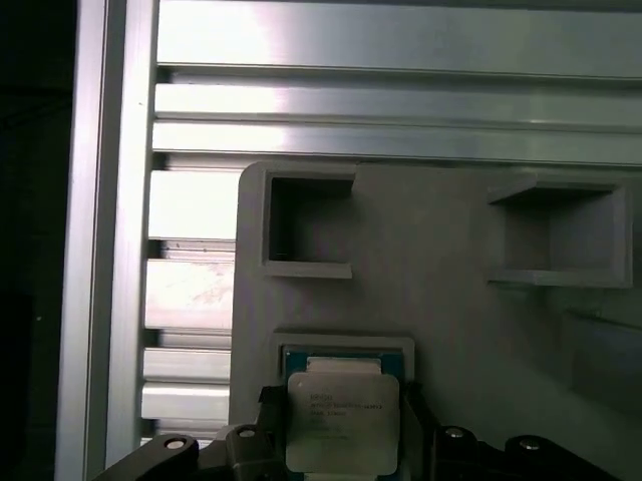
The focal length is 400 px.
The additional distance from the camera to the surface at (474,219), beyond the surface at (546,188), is 3.3 cm.
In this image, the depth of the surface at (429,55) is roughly 18.1 cm.
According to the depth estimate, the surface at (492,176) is 17.3 cm from the camera.
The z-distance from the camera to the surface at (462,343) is 17.0 cm.
